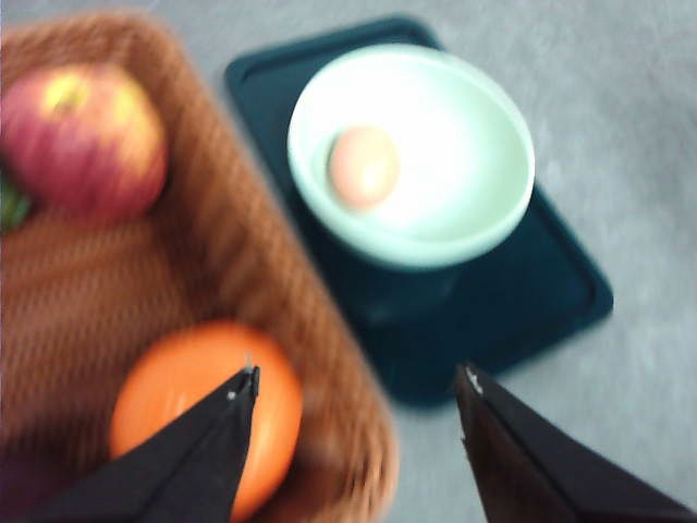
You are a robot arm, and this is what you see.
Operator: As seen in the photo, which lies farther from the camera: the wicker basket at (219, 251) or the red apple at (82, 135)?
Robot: the wicker basket
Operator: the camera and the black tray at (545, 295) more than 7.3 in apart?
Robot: yep
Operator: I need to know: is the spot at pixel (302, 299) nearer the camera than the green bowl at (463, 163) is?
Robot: yep
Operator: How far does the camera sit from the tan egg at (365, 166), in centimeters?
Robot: 29.5 cm
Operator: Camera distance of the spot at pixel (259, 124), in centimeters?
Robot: 33.0 cm
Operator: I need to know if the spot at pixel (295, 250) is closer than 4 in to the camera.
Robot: nope
